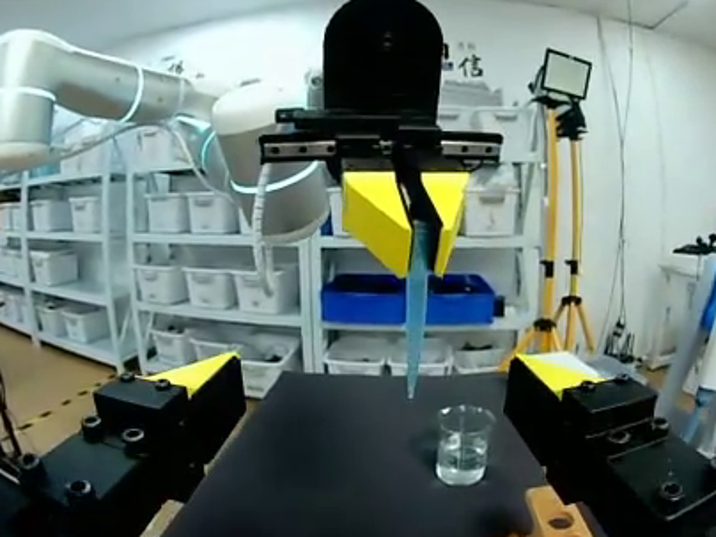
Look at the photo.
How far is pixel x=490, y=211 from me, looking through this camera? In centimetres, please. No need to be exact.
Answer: Looks like 167 centimetres.
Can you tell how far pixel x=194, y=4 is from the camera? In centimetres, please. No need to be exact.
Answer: I'd estimate 207 centimetres.
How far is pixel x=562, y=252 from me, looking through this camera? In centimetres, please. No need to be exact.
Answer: Roughly 215 centimetres from the viewpoint.
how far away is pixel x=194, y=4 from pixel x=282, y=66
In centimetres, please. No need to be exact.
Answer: Straight line: 92 centimetres.
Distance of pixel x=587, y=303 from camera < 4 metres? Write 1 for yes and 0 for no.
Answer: 1
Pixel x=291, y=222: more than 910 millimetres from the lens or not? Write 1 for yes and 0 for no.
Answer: 0
